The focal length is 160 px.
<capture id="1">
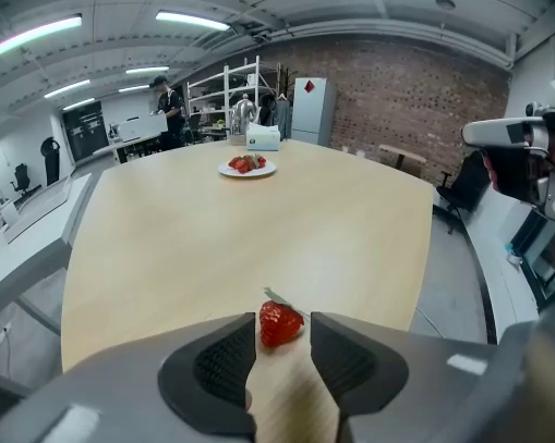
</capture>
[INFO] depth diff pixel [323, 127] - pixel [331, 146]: -0.44 meters
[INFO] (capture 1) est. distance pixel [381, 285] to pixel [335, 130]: 3.22 meters
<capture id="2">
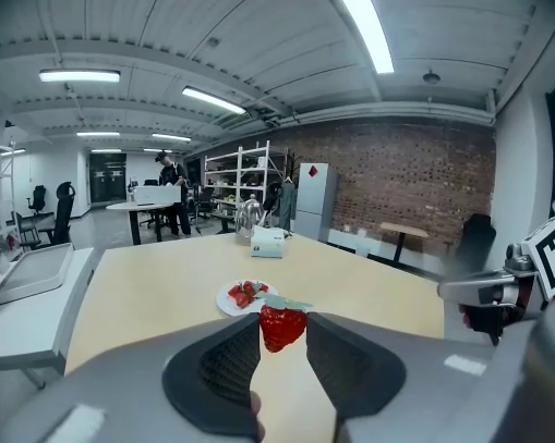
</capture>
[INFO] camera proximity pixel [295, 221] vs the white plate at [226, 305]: The white plate at [226, 305]
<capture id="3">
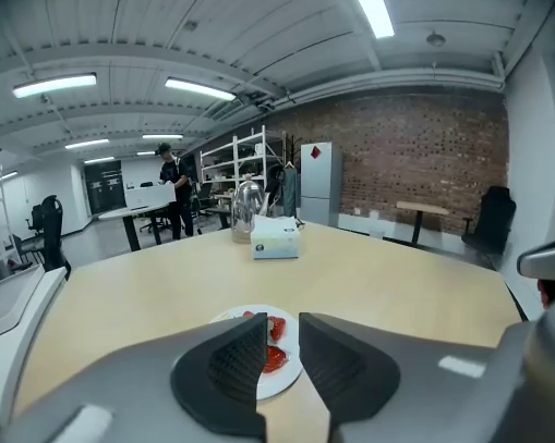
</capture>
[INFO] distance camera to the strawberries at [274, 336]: 0.19 meters
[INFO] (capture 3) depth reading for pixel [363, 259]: 0.43 meters
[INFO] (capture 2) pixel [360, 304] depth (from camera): 0.38 meters
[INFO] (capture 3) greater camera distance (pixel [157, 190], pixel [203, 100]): Pixel [203, 100]
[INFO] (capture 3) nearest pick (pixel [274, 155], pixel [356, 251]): Pixel [356, 251]
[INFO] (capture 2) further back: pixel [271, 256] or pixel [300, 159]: Pixel [300, 159]
